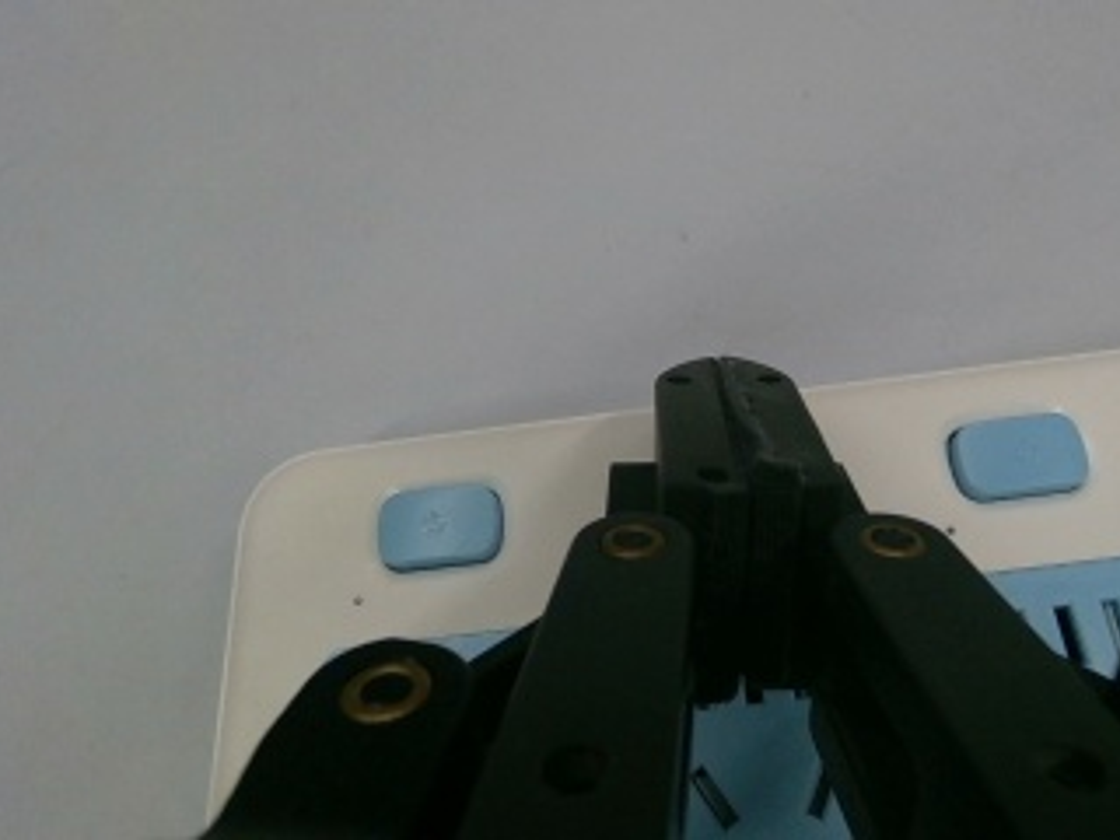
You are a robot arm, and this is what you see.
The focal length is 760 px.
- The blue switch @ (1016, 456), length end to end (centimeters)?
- 1.8 cm.
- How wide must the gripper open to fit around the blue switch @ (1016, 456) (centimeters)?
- 1.2 cm.
